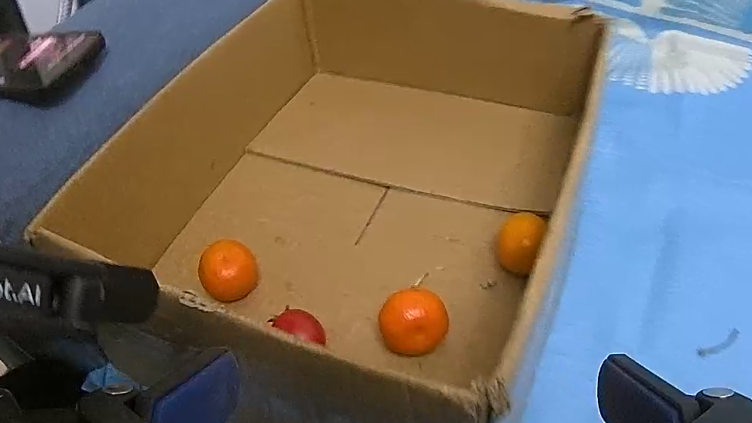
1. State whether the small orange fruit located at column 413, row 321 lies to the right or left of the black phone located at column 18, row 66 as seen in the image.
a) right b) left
a
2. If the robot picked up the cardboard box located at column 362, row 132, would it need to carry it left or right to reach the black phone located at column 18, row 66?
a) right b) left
b
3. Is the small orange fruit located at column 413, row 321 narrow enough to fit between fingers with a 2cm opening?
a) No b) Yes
a
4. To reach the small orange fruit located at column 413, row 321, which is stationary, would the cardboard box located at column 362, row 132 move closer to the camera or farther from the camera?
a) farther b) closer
b
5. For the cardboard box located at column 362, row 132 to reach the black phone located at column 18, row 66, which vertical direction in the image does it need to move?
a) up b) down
a
